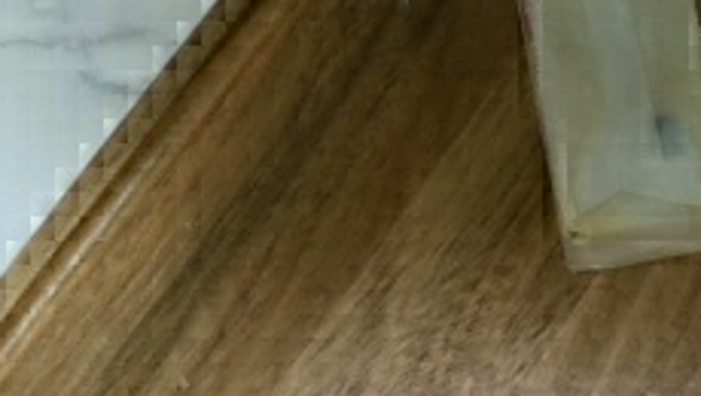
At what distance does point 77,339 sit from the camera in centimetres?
21.5

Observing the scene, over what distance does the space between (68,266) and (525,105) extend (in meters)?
0.108

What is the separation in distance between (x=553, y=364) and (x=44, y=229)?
0.117 m

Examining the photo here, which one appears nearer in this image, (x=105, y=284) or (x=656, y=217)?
(x=656, y=217)

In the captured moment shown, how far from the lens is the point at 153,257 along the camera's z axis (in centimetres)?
21.6

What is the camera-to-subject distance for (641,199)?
0.503 ft

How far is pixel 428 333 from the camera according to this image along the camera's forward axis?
19.8cm

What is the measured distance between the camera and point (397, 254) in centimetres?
20.4

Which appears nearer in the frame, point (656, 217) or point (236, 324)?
point (656, 217)

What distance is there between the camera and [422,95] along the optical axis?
211 mm

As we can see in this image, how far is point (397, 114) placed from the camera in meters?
0.212

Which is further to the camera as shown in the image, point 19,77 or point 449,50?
point 19,77

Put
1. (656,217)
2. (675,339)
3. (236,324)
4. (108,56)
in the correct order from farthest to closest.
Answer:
(108,56) → (236,324) → (675,339) → (656,217)

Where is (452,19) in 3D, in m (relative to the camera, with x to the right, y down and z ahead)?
(0.023, -0.041, 0.214)

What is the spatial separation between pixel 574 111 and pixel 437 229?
0.053 meters

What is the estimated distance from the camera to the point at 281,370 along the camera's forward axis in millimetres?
204

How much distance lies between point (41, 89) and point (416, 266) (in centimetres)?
11.2

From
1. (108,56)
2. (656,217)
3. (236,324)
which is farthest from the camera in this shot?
(108,56)

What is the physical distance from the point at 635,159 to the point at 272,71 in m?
0.096

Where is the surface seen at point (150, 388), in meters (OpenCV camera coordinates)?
(-0.042, 0.041, 0.209)

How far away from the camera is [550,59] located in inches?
6.42

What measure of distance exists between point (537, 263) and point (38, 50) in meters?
0.142

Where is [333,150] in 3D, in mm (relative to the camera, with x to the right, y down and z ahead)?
(-4, -11, 213)
